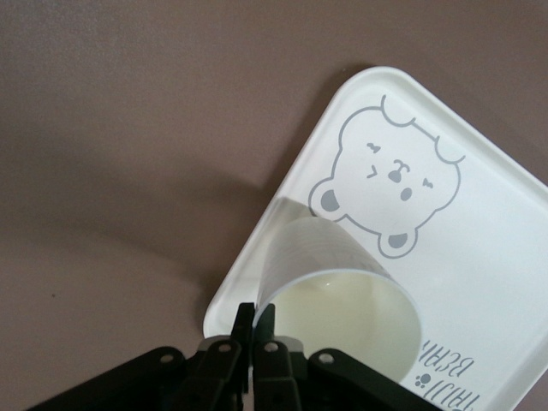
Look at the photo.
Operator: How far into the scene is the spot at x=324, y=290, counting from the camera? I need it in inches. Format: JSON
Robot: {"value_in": 8.7}
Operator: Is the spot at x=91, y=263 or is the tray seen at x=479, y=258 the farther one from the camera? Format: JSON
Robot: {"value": "tray seen at x=479, y=258"}
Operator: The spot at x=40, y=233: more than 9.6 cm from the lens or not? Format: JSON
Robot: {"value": true}
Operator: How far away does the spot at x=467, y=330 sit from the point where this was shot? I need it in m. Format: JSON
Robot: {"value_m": 0.282}
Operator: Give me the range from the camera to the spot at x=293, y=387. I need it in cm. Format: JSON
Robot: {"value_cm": 9.0}
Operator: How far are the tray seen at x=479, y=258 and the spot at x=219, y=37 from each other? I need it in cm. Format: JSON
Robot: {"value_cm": 24.8}
